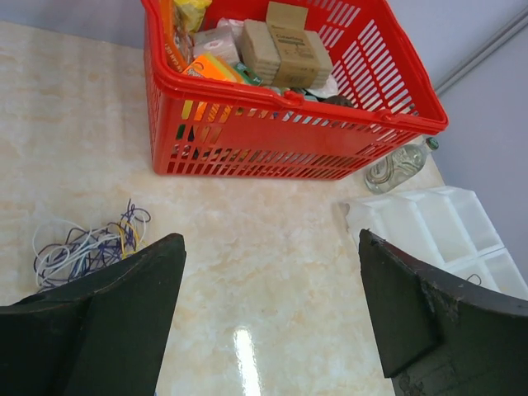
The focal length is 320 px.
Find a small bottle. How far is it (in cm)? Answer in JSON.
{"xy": [404, 162], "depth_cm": 63.2}
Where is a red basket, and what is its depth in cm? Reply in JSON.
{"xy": [289, 136], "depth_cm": 45.6}
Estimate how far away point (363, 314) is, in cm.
56.6
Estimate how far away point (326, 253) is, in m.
0.589
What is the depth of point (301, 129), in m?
0.442
